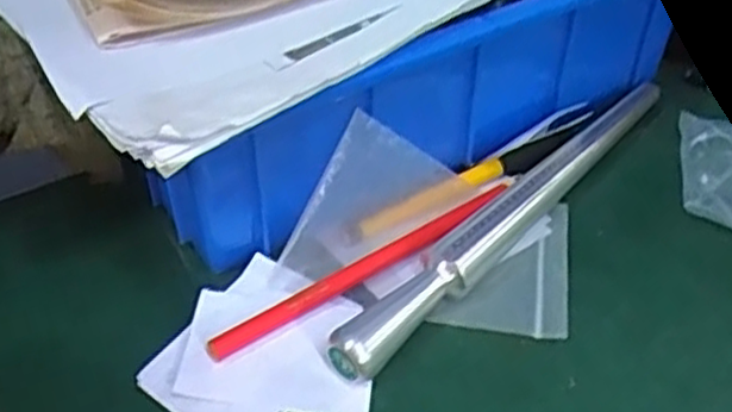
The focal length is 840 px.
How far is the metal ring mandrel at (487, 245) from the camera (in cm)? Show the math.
Edges: (337, 369), (656, 85)
Real size: about 18.8 cm
Size in pixels = sqrt((656 - 337)^2 + (369 - 85)^2) = 427 px
Distance = focal length * real size / size in pixels = 840 * 18.8 / 427 = 37.0 cm
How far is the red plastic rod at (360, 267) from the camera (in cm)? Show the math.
Edges: (206, 352), (505, 189)
Real size: about 14.2 cm
Size in pixels = sqrt((505 - 206)^2 + (352 - 189)^2) = 341 px
Distance = focal length * real size / size in pixels = 840 * 14.2 / 341 = 35.0 cm
